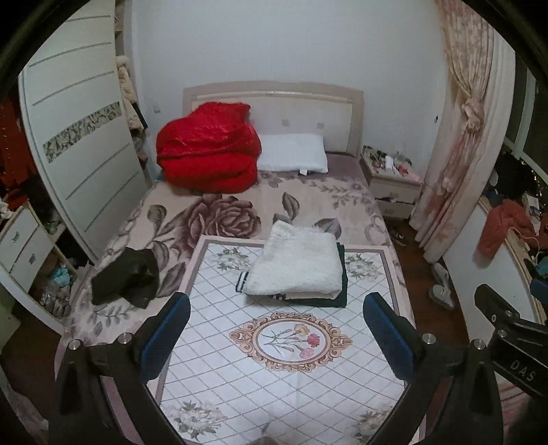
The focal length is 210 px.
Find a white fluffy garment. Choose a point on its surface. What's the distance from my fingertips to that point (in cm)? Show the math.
Where the fingertips would meet: pixel (276, 284), depth ≈ 13.1 cm
White fluffy garment: pixel (299, 260), depth ≈ 64.2 cm
Forward = object depth - fingertip depth = 64.2 - 13.1 = 51.1 cm
Right of the fingertips ≈ 7.1 cm
Down from the fingertips ≈ 5.8 cm
Total distance = sqrt(forward^2 + right^2 + down^2) = sqrt(51.1^2 + 7.1^2 + 5.8^2) = 51.9 cm
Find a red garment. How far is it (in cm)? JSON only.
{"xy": [208, 150], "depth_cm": 98.3}
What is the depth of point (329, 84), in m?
1.17
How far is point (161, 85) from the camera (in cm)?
125.2
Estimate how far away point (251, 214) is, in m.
1.01
